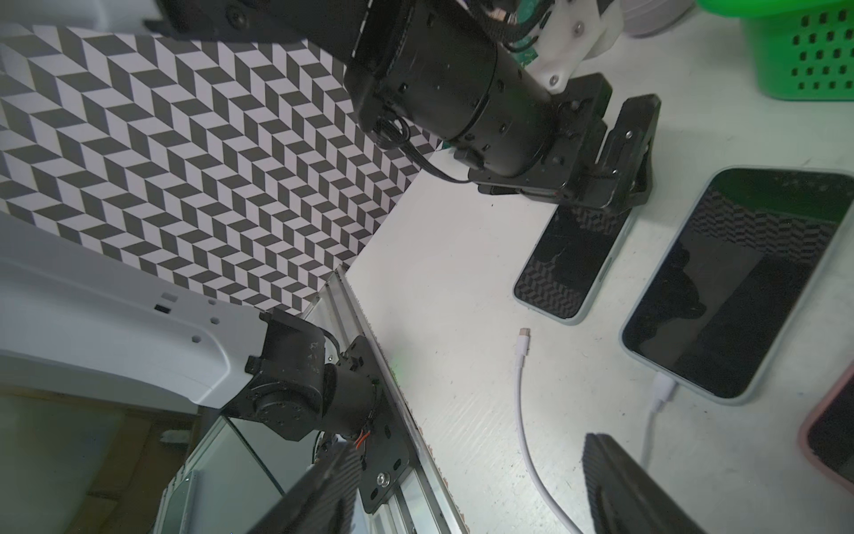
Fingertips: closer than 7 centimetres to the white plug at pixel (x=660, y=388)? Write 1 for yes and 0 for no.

0

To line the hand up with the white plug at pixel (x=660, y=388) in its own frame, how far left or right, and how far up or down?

right: 13.6 centimetres; down: 5.8 centimetres

